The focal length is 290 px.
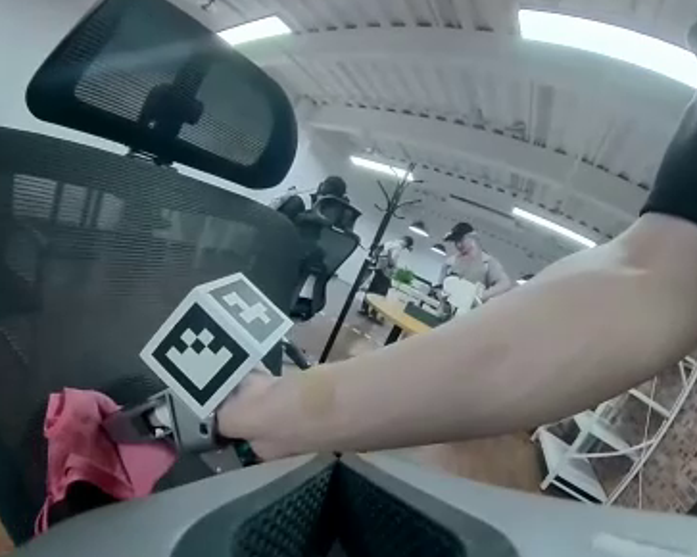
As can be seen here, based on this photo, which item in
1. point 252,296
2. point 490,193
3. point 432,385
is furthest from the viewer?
point 490,193

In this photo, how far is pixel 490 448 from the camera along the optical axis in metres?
2.055

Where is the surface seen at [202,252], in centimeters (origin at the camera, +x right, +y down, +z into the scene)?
(-18.7, -3.7, 35.1)

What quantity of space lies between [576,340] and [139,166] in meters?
0.417

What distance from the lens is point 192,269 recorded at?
338mm

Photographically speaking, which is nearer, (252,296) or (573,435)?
(252,296)

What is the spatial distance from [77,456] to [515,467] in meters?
2.688

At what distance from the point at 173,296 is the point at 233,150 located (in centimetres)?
20.5

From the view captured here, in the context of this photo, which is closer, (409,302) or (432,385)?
(432,385)

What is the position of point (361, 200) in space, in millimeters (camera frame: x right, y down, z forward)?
(214, -1225, 4557)

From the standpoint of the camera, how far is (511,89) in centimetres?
237.2

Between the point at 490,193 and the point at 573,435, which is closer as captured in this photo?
the point at 573,435

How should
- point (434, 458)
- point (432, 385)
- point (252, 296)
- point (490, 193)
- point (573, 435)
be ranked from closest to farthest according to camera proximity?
point (432, 385) → point (252, 296) → point (434, 458) → point (573, 435) → point (490, 193)

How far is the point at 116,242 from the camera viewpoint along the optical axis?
0.836 ft

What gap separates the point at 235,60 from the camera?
30.8 centimetres

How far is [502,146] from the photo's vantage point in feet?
10.503

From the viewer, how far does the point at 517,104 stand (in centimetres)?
255.1

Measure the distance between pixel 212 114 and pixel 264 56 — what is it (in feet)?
12.254

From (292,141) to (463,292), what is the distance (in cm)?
165.1

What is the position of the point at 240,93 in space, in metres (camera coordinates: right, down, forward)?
(-0.133, -0.241, 0.333)

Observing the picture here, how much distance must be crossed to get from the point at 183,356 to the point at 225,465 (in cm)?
10.0

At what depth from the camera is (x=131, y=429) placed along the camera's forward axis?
0.182 m

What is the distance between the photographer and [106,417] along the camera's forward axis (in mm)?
192
